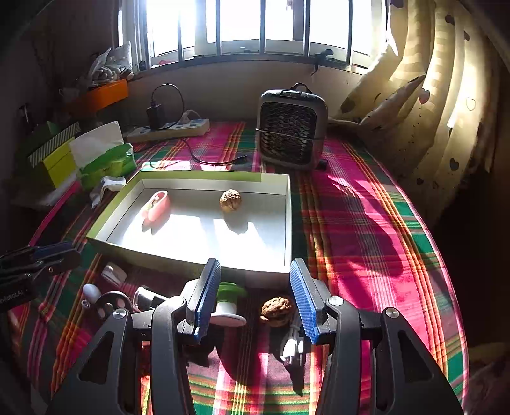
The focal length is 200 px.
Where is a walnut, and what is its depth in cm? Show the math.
Position in the image: (230, 200)
Endpoints: (223, 211), (236, 191)
Size in the image = √((236 - 223)² + (211 - 191)²) = 24 px
Physical size ≈ 3.1 cm
Depth = focal length × physical size / size in the image = 200 × 3.1 / 24 = 25.8 cm
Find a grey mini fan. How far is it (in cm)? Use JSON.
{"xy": [292, 126], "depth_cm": 27.9}
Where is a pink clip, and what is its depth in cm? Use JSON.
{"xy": [155, 204], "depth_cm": 24.3}
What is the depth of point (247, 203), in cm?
26.4
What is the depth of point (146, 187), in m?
0.296
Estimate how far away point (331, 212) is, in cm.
25.6
